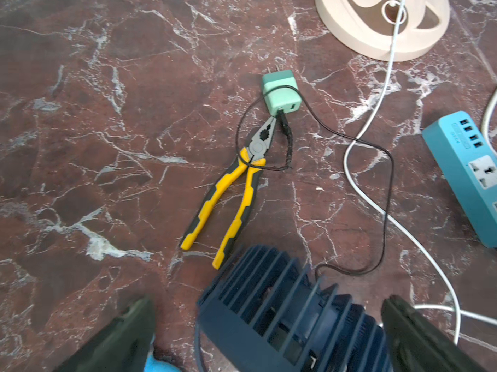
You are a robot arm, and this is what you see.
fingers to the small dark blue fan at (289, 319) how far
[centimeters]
5.1 centimeters.
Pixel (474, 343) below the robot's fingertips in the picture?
Yes.
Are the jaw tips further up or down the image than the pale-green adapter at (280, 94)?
Down.
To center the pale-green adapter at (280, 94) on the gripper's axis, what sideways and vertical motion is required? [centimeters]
Right 1.6 centimeters and up 3.4 centimeters.
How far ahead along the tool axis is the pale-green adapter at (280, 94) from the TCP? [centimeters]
24.3 centimeters.
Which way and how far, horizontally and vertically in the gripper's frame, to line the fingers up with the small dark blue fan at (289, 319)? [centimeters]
Right 1.2 centimeters and down 4.4 centimeters.
